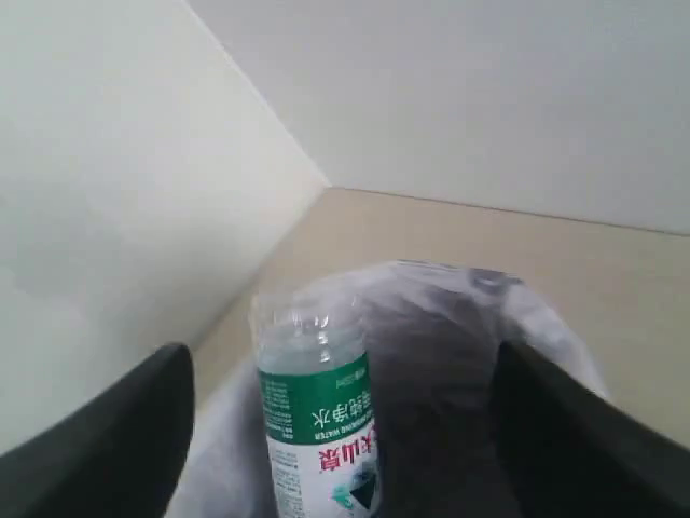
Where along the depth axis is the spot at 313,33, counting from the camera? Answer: 0.586m
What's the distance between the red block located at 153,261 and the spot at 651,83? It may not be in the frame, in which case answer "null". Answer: null
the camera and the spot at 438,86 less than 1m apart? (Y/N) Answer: Y
